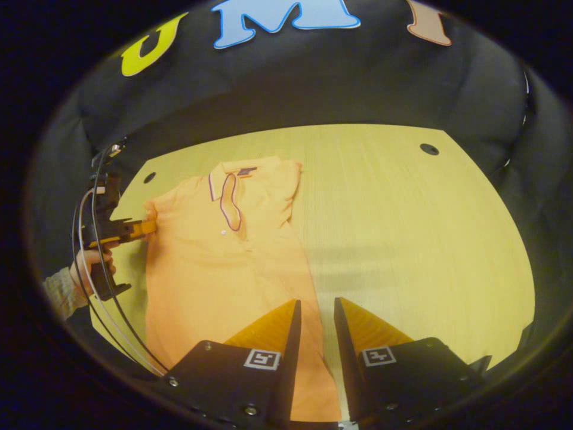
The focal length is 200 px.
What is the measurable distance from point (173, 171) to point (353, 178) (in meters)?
0.506

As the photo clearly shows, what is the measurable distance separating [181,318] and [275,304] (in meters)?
0.155

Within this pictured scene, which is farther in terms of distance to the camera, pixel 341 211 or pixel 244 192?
pixel 244 192

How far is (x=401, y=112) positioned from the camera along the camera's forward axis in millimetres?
401

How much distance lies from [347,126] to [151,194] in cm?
60.4

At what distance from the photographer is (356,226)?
0.877 feet

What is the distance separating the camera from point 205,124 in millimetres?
509

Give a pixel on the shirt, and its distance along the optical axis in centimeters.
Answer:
[211, 269], 26.2 centimeters

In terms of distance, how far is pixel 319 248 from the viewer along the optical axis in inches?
10.11

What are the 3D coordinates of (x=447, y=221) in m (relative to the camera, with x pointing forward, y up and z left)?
(0.232, -0.010, -0.260)

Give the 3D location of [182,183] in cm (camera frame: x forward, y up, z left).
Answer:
(42.8, 8.9, 26.5)

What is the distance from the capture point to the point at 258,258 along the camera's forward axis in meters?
0.257

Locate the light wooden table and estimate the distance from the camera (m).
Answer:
(408, 227), 0.244 m

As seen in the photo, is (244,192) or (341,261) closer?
(341,261)

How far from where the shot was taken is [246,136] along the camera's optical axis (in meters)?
0.540

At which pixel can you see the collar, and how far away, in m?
[216,183], 0.395 m

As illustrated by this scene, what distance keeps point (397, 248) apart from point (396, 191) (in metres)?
0.126

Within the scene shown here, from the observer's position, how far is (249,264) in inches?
10.05

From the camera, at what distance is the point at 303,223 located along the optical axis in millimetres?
290
